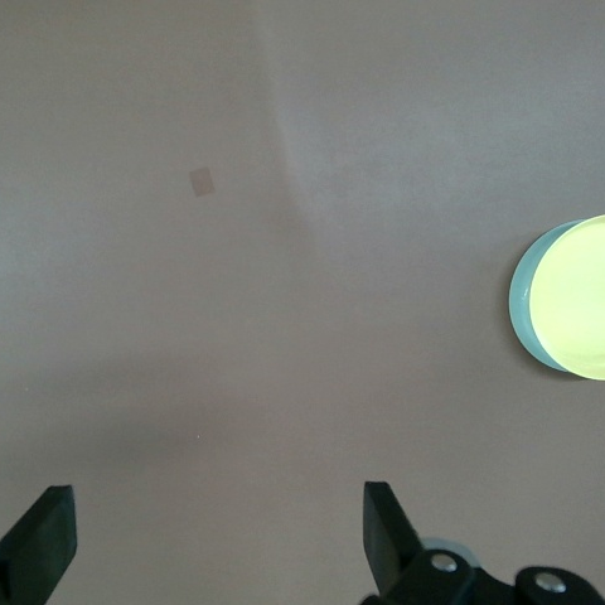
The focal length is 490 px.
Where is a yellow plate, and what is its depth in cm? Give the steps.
Pixel: (591, 284)
Endpoints: (590, 219), (590, 377)
Span in the image = 377 − 219 = 158 px
Actual span ≈ 17.7 cm
Distance from the camera = focal length × actual span / span in the image = 490 × 17.7 / 158 = 54.9 cm
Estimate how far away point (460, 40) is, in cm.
53.8
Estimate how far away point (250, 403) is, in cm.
59.1
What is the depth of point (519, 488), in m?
0.594
